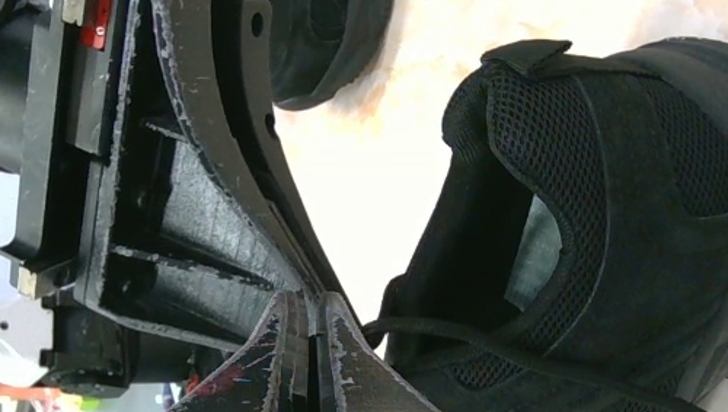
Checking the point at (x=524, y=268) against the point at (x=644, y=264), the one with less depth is the point at (x=644, y=264).
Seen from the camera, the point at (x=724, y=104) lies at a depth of 16.9 centimeters.
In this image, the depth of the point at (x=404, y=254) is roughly 36.5 centimeters.
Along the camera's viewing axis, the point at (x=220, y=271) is 18.4 centimeters out.
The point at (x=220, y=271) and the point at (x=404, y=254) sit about 19.2 centimeters from each other.
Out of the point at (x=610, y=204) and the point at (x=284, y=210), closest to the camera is the point at (x=610, y=204).
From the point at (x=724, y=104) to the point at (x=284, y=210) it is 12.5 centimeters.
